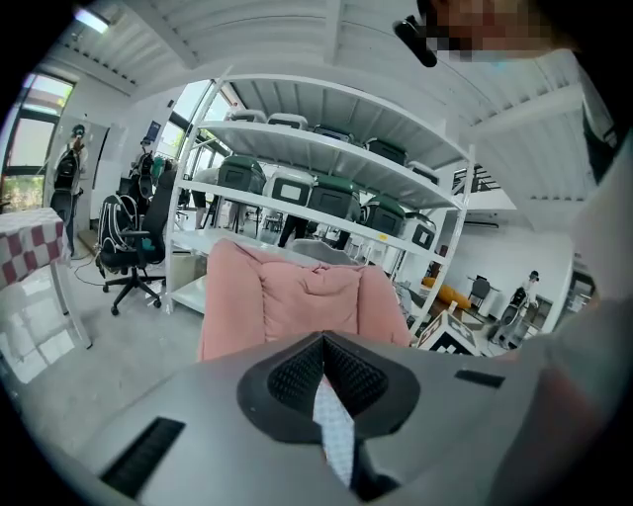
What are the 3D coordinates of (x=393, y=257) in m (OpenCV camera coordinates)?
(1.925, 0.083, 3.616)

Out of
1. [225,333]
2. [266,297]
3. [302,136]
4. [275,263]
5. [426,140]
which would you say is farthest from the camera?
[426,140]

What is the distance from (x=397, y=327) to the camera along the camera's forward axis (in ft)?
1.549

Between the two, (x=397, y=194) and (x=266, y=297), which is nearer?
(x=266, y=297)

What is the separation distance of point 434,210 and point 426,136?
0.633 m

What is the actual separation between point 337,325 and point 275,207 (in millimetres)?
633

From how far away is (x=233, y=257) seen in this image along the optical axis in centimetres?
29.3

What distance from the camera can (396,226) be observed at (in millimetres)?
906

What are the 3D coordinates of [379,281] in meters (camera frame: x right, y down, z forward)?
(0.240, 0.107, 0.560)

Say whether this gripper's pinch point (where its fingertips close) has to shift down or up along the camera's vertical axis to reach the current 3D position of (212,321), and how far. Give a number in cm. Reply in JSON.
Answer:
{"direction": "down", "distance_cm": 5.9}

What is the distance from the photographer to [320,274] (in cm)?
45.1

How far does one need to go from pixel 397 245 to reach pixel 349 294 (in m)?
0.503

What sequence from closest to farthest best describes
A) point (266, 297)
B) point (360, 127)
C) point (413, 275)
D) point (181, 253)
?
point (266, 297), point (360, 127), point (181, 253), point (413, 275)

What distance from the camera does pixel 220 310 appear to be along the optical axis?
218 millimetres

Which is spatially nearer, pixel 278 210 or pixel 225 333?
pixel 225 333

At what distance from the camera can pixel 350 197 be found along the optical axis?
80.0 centimetres

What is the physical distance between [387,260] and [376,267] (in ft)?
11.617

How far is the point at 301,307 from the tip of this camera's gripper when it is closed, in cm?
27.7

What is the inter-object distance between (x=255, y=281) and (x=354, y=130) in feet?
4.442

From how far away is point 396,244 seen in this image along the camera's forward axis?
0.807m

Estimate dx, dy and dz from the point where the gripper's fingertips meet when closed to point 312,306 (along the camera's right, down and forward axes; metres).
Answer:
(-0.025, 0.089, 0.279)

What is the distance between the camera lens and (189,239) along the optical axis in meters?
0.801

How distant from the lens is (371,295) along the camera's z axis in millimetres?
533

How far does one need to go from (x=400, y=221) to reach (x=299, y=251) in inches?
36.69

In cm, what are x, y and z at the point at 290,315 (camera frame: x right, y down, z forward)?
(-7.0, 15.3, 35.2)

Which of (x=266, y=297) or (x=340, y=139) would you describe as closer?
(x=266, y=297)

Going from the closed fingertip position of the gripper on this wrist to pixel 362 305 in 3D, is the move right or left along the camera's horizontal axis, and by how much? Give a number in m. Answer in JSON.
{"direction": "right", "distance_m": 0.157}
